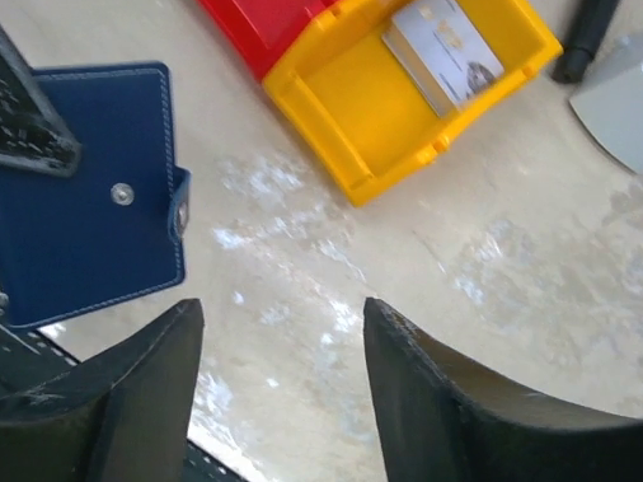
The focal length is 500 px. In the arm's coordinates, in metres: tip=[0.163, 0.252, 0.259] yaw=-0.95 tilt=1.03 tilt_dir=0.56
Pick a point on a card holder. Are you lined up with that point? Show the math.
Card holder: at (80, 243)
Where the gripper would land if lowered vertically: (253, 320)
Error right in the picture ≈ -0.077 m
Error up in the picture ≈ 0.029 m
Picture right, in the arm's axes = (cos(yaw), sin(yaw)) = (cos(-0.95), sin(-0.95)) = (0.582, -0.813)
Picture up, in the arm's axes = (-sin(yaw), cos(yaw)) = (0.813, 0.582)
Move = error right · picture right + error up · picture up = -0.077 · (0.582, -0.813) + 0.029 · (0.813, 0.582) = (-0.021, 0.079) m
New position = tip + move = (0.163, 0.252) + (-0.021, 0.079) = (0.142, 0.331) m
Length of the move = √((-0.021)² + 0.079²) = 0.082 m
Lined up (within 0.02 m)? 0.082 ≥ 0.02, so no
